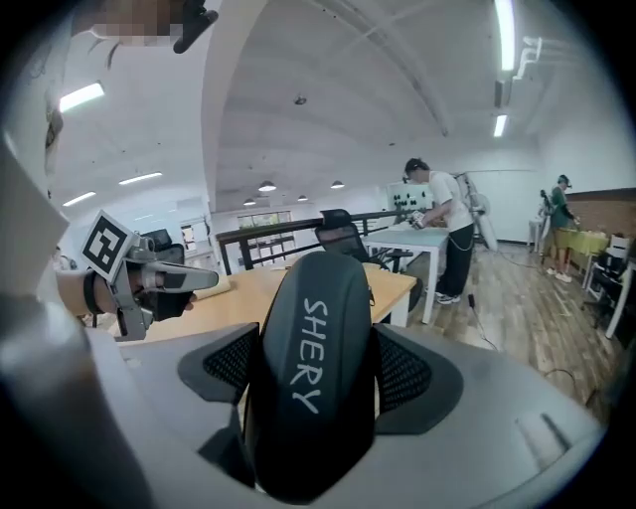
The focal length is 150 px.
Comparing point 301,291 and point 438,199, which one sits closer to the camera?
point 301,291

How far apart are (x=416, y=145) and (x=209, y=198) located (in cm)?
722.7

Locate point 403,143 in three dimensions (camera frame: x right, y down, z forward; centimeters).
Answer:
(325.3, -398.3, 434.8)

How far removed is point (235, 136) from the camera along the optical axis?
9.848ft

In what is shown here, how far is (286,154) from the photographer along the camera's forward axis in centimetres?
458.7

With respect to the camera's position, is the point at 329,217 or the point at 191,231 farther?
the point at 191,231

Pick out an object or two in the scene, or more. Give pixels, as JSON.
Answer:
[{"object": "case", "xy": [316, 399]}]

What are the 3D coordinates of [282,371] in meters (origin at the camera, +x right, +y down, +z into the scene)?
(-0.019, 0.067, 0.070)

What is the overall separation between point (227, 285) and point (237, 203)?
6.306 metres

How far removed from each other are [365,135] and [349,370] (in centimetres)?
573.7

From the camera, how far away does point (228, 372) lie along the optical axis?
0.214 ft

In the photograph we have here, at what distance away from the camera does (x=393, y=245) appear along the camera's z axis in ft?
4.045

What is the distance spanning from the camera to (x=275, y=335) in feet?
0.281

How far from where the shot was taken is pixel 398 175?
194.36 inches

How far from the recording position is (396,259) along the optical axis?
3.978ft

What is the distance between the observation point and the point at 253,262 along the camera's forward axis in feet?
3.414

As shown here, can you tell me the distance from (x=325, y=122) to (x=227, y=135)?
2.564 m
